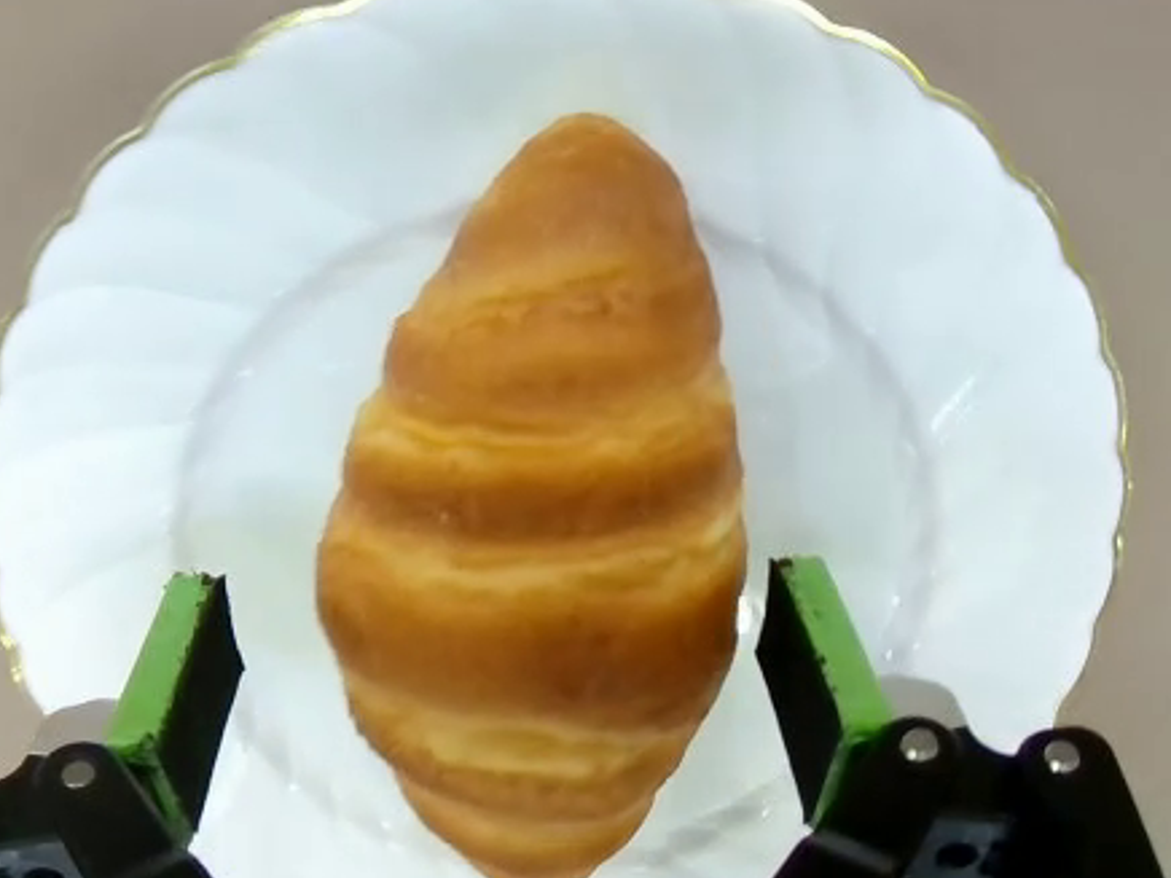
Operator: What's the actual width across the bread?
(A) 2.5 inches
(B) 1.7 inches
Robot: (A) 2.5 inches
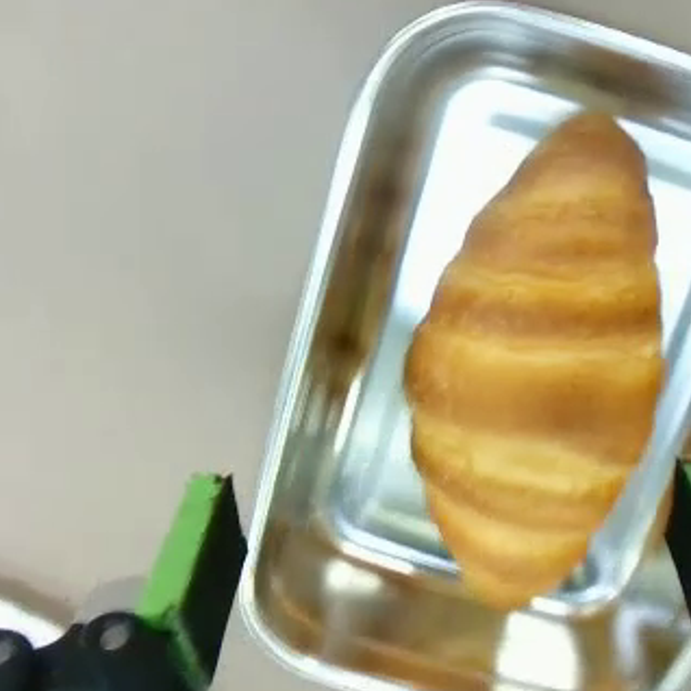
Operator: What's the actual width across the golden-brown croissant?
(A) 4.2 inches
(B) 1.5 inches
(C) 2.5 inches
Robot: (C) 2.5 inches
